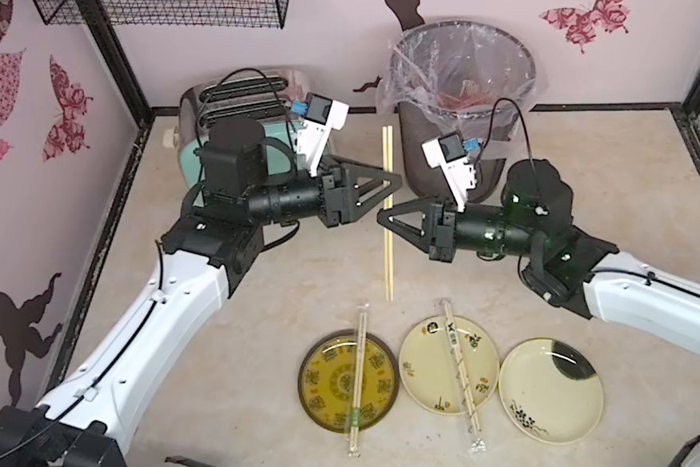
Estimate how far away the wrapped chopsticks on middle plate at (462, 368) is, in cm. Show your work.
Opposite edges: (445, 301), (480, 434)
Physical span ≈ 19.9 cm
Span in the image = √((480 − 445)² + (434 − 301)²) = 138 px
Focal length ≈ 580 px
Depth = focal length × physical span / span in the image = 580 × 19.9 / 138 = 83.6 cm
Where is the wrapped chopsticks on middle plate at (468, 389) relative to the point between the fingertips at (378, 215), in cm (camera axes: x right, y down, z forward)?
12.8, 26.4, 12.1
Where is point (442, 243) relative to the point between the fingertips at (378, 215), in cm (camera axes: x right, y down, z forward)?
7.5, 2.7, -6.1
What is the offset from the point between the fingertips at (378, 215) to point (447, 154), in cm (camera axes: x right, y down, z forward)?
8.3, -7.5, -4.7
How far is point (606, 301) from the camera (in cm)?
58.4
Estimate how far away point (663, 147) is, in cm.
119.2
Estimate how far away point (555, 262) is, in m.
0.64
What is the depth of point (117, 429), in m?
0.43
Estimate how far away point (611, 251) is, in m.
0.62
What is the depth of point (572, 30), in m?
1.16
